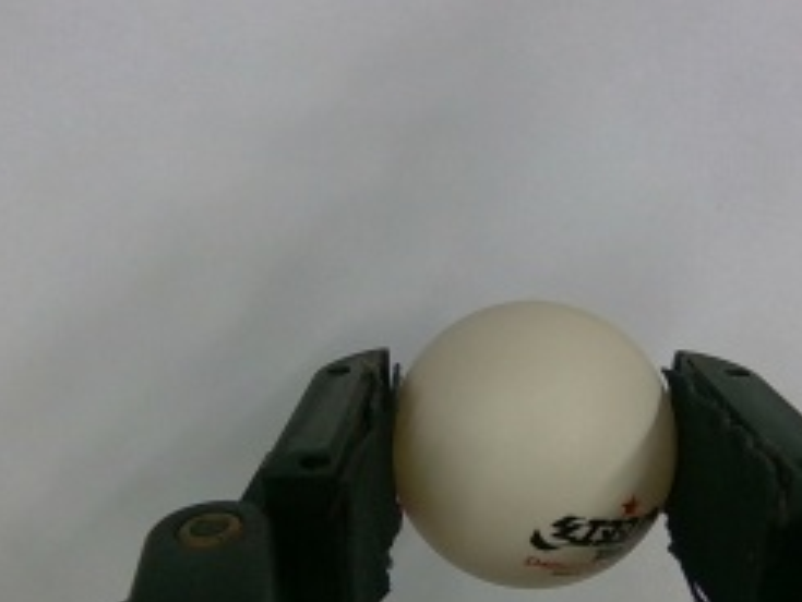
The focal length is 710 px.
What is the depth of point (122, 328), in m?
0.182
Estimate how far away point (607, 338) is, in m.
0.086
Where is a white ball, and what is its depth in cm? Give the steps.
Location: (531, 440)
Opposite edges: (535, 302), (535, 587)
Span in pixels = 587 − 302 = 285 px
Actual span ≈ 3.4 cm
Distance = focal length × actual span / span in pixels = 710 × 3.4 / 285 = 8.5 cm
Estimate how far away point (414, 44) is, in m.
0.190
